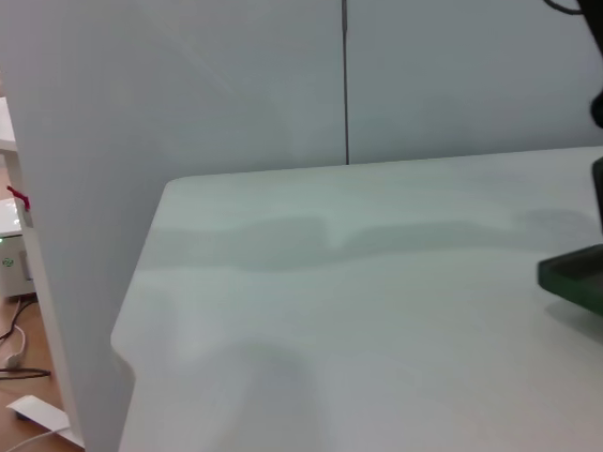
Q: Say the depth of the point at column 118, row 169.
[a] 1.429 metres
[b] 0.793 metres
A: [b] 0.793 metres
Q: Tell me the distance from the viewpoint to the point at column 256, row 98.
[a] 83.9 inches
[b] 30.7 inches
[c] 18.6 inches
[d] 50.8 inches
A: [b] 30.7 inches
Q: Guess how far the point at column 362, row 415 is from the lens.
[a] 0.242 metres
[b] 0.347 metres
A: [b] 0.347 metres
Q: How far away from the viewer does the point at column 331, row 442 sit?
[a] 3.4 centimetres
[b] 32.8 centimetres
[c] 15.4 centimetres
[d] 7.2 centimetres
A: [b] 32.8 centimetres
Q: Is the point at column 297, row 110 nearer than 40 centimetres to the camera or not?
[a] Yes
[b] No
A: [b] No
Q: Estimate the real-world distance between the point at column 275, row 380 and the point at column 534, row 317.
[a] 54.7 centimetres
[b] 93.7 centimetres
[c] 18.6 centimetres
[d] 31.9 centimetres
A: [c] 18.6 centimetres
